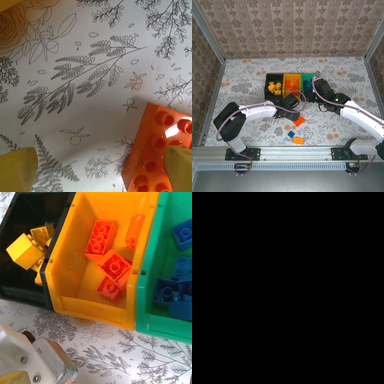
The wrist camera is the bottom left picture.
Of the spot at [57, 358] and the orange-yellow bin at [95, 312], the camera is farther from the orange-yellow bin at [95, 312].
The spot at [33, 318] has a depth from the camera of 14.0 inches.
The distance of the spot at [163, 240] from the orange-yellow bin at [95, 312] is about 5.0 inches.
The picture puts the spot at [149, 284] at a depth of 9.1 inches.
Measured from the camera, the spot at [163, 240] is 10.4 inches away.
The estimated depth of the spot at [26, 215] from the camera is 14.9 inches.
